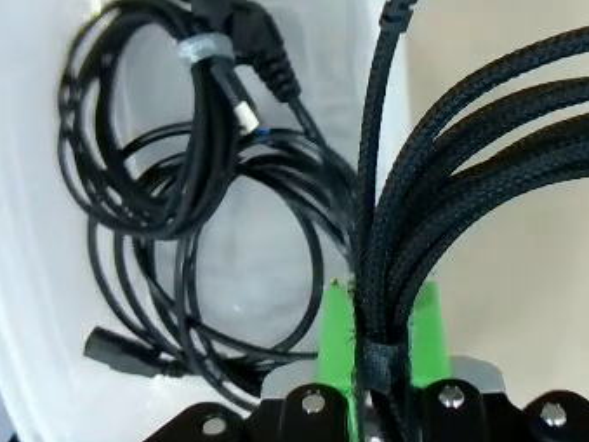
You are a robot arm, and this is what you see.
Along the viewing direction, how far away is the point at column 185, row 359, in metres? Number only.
0.371
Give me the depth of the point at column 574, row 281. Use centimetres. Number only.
34.6
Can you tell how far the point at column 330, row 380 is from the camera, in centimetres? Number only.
11.8
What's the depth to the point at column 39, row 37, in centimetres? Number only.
31.5
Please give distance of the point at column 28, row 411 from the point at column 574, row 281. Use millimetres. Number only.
321
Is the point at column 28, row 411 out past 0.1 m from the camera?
yes
